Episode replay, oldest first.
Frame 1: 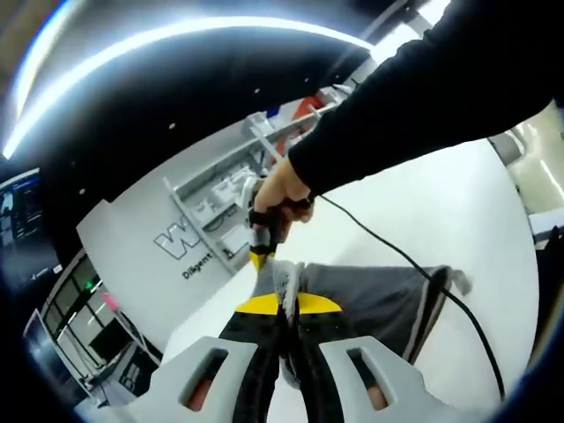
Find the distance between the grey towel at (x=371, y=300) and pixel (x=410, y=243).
0.14 metres
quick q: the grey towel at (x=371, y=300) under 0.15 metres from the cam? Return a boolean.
false
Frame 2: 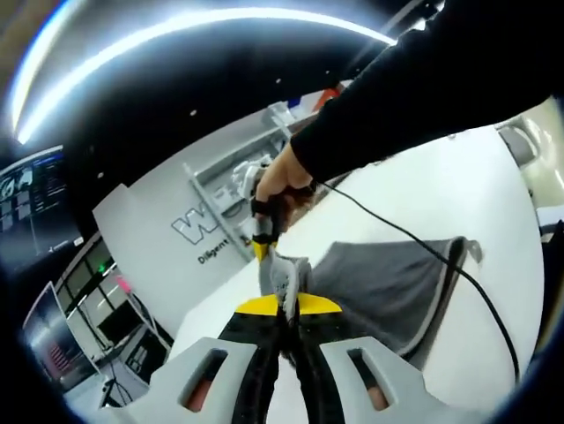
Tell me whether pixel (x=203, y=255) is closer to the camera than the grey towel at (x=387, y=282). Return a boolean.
false
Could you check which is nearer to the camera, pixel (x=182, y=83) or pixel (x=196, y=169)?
pixel (x=182, y=83)
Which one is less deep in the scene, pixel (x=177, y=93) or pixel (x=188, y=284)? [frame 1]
pixel (x=177, y=93)
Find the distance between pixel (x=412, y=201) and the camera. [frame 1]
0.36 metres
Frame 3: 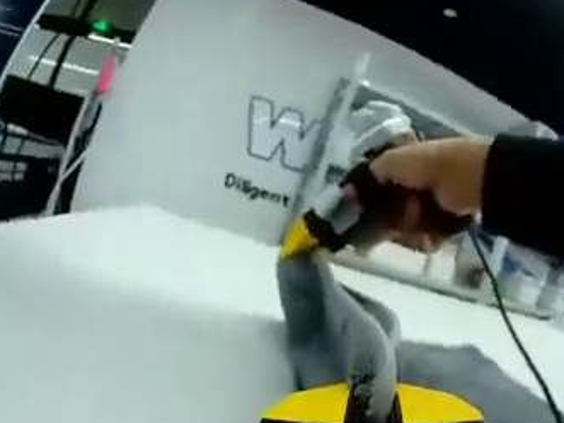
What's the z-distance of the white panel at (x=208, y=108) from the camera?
2.70 metres
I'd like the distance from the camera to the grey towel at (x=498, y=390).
0.31 metres
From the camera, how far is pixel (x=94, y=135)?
2.51 metres
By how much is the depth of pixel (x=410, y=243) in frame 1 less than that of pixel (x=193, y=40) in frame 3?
2.35 metres
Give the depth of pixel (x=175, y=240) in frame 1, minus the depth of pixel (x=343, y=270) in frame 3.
1.28 metres
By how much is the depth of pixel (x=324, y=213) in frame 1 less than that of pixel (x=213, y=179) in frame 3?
1.90 metres
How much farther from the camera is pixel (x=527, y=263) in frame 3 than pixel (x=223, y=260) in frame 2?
0.57 metres
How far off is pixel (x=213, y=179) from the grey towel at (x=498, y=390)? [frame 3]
2.59 metres
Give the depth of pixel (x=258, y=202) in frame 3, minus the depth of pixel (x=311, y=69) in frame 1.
-0.54 metres
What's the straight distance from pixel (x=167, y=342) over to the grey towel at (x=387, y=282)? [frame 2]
2.81 metres
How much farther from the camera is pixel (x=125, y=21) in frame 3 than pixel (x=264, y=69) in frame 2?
0.58 metres
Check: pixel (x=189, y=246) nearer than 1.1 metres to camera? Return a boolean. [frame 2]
false
